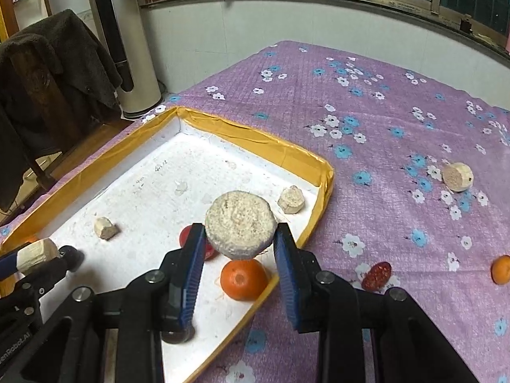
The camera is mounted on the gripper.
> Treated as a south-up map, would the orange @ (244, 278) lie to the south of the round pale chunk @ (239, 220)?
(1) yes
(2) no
(2)
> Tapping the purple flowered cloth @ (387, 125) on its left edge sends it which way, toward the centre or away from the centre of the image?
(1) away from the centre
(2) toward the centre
(1)
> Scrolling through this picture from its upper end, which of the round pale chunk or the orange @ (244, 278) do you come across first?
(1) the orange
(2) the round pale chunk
(2)
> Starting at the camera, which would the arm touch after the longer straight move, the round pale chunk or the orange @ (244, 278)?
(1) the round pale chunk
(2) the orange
(2)
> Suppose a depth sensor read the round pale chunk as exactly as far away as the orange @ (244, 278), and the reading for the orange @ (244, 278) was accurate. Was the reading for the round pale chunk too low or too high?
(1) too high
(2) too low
(1)
